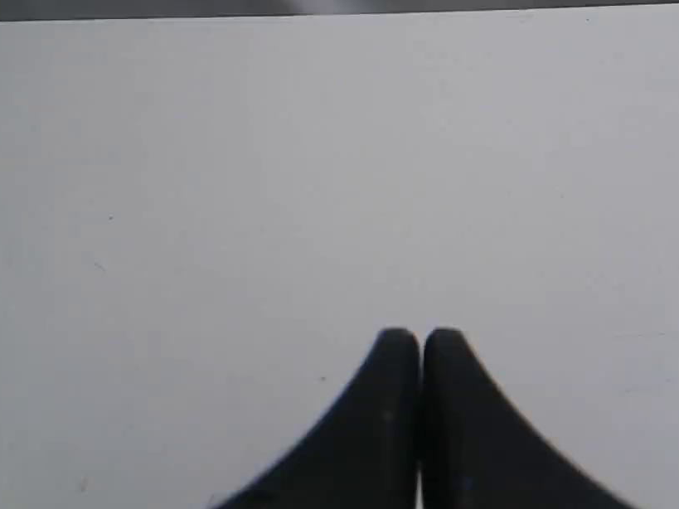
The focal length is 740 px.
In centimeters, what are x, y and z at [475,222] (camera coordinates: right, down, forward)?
(7.9, -1.9, 42.8)

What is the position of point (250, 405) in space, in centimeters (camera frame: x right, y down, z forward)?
(-3.8, 6.5, 32.8)

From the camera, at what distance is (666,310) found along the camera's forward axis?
369mm

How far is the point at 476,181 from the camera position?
0.461 metres

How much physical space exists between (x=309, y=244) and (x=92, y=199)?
0.437 feet

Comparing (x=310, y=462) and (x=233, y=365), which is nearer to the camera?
(x=310, y=462)

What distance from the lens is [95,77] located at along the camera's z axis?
0.567 m

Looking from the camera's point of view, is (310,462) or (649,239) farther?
(649,239)

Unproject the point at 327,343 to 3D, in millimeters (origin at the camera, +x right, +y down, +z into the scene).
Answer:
(-6, 42, 356)

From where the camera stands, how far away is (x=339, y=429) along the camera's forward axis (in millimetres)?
91

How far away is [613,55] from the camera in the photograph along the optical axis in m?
0.608

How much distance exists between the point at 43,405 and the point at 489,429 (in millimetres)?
284

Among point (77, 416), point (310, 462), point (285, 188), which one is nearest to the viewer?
point (310, 462)

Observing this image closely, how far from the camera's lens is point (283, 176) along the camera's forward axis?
465mm

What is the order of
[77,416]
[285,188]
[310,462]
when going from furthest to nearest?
[285,188], [77,416], [310,462]

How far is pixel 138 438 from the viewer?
31.7cm

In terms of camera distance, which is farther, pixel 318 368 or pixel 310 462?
pixel 318 368

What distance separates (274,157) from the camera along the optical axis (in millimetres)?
482

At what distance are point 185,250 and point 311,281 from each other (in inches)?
2.87

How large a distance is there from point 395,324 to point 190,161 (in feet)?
0.628

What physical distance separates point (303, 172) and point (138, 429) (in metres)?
0.203

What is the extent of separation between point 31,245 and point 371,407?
0.360 metres

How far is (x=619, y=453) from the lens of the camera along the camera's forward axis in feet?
0.997
